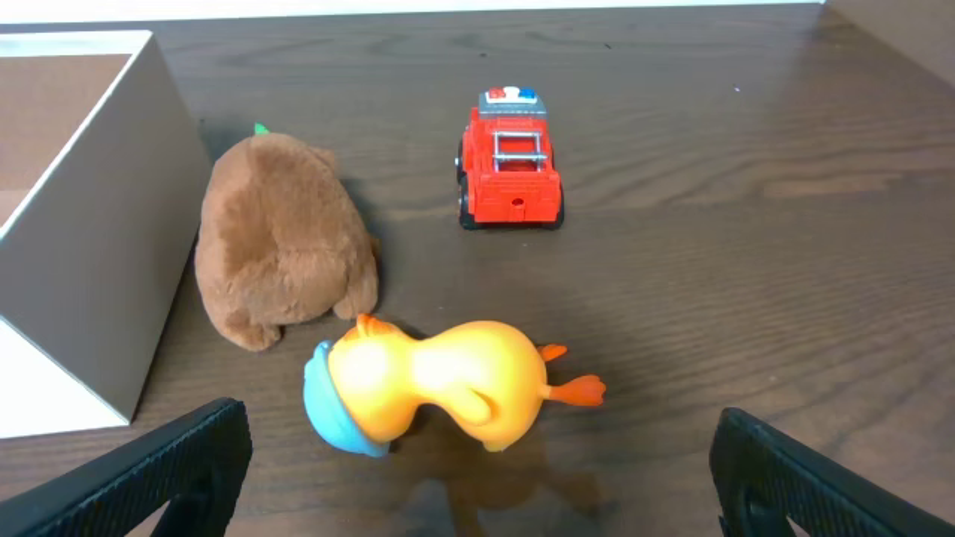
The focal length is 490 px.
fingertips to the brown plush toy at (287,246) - 15.4 centimetres.
